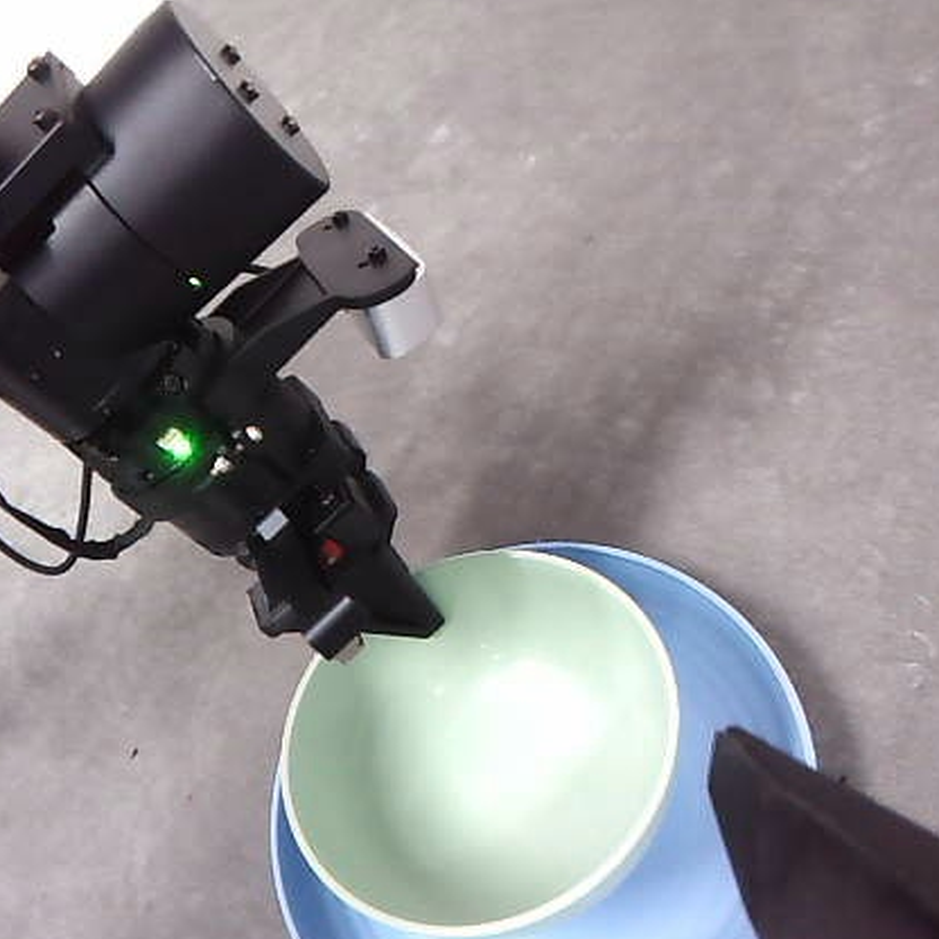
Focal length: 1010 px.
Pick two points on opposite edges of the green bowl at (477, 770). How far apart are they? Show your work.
Physical size ≈ 13.6 cm
Edges: (330, 886), (645, 619)
Size in pixels = √((645 - 330)² + (886 - 619)²) = 413 px
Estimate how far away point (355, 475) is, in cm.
33.5
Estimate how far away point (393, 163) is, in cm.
66.6
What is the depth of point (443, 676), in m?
0.391
